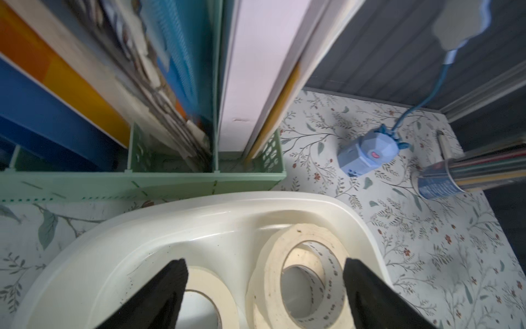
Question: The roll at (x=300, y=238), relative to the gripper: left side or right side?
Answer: The roll at (x=300, y=238) lies to the gripper's right.

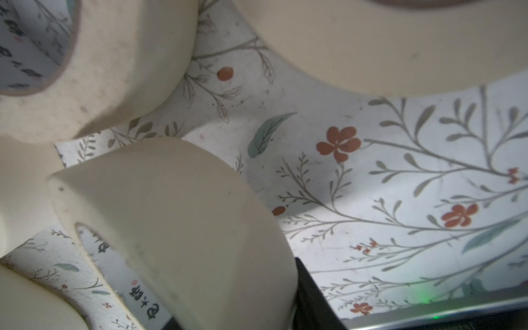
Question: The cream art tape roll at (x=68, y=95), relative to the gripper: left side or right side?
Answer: The cream art tape roll at (x=68, y=95) lies to the gripper's left.

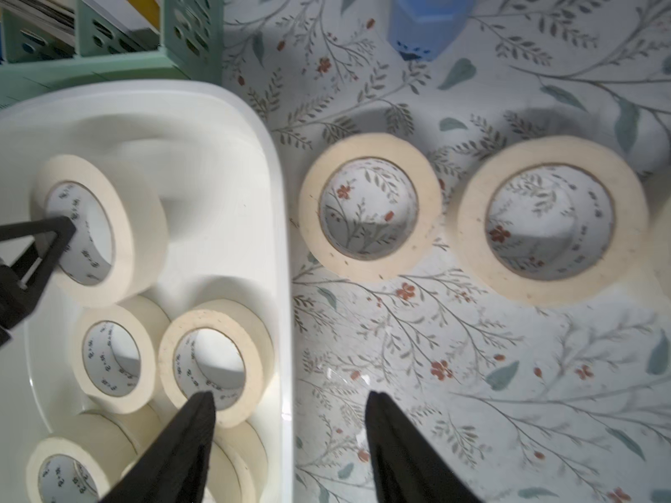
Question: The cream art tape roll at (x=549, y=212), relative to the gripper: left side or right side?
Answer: The cream art tape roll at (x=549, y=212) lies to the gripper's right.

